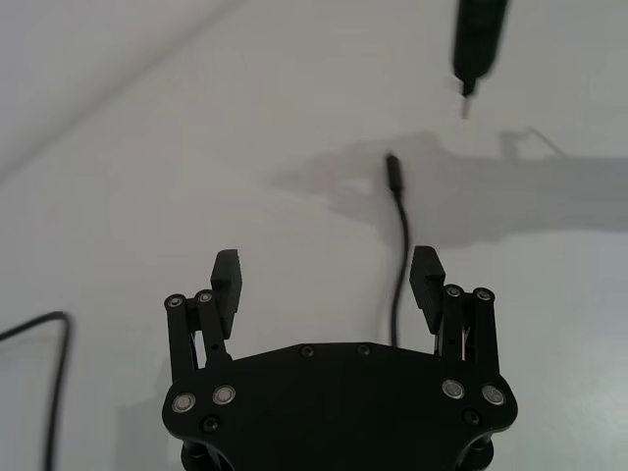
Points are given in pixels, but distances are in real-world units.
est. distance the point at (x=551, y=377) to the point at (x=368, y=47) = 41.1 centimeters.
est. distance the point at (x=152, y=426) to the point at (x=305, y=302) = 12.1 centimeters.
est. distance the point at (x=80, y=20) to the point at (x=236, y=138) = 19.3 centimeters.
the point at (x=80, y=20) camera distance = 38.4 centimeters.
